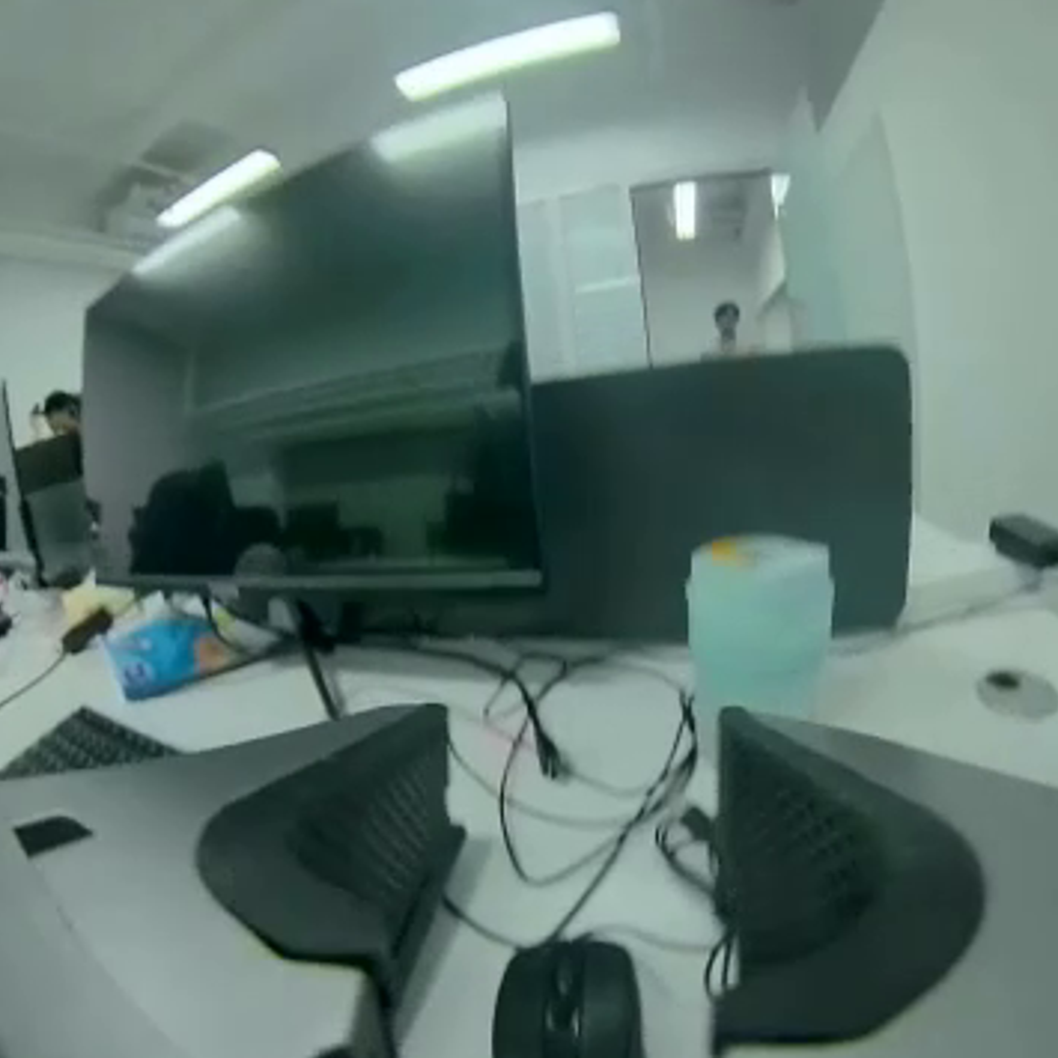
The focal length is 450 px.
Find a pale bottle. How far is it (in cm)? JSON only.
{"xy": [761, 615], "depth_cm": 23.9}
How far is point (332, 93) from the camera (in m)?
2.90
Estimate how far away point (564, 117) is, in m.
2.85
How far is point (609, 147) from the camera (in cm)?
284.0
